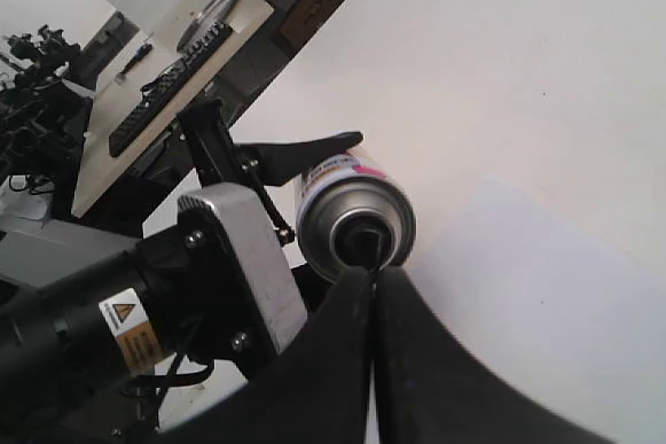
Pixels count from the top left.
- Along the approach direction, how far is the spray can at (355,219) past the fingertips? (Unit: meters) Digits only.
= 0.143
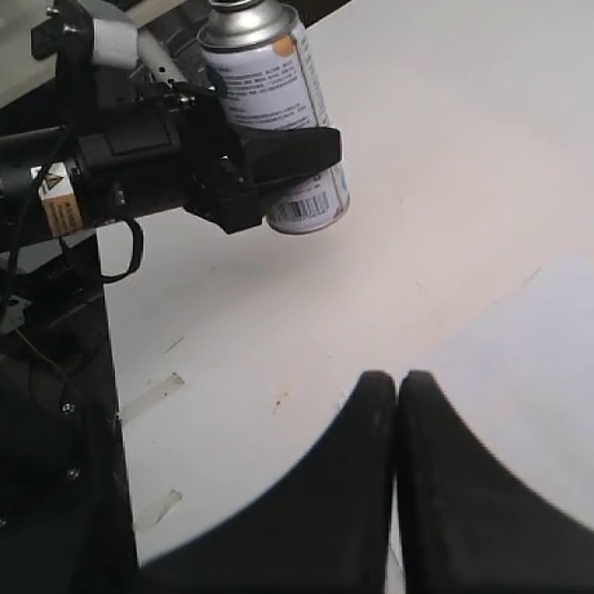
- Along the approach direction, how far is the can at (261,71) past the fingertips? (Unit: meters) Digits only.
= 0.273
